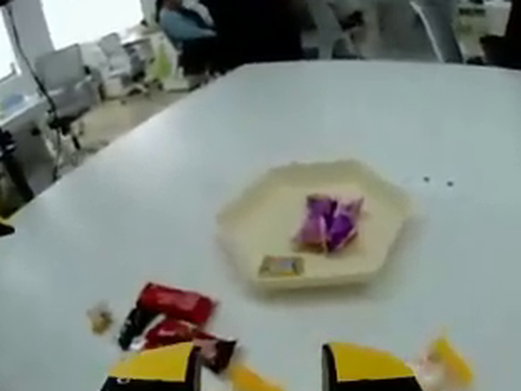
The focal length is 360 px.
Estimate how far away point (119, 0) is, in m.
4.779
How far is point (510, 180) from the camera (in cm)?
38.9
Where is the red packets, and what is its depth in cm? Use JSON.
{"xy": [171, 306], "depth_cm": 32.4}
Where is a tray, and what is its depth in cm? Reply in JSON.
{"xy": [366, 247], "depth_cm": 35.1}
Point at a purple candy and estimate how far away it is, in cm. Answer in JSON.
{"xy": [319, 224], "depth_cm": 37.6}
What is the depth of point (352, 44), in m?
1.808
